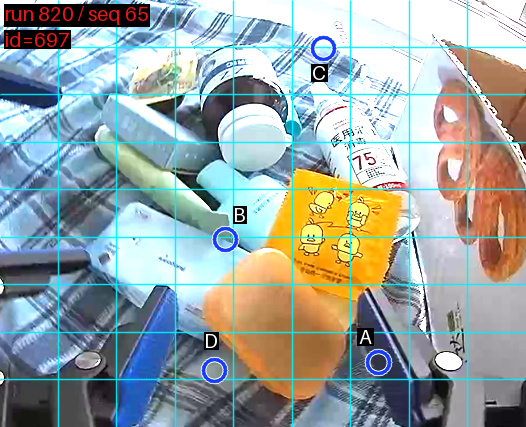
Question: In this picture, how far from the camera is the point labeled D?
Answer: Around 136mm.

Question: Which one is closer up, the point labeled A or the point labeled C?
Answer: Going with the point labeled A.

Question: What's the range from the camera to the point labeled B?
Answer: It's 167mm away.

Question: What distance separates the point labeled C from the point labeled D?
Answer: The distance is about 310mm.

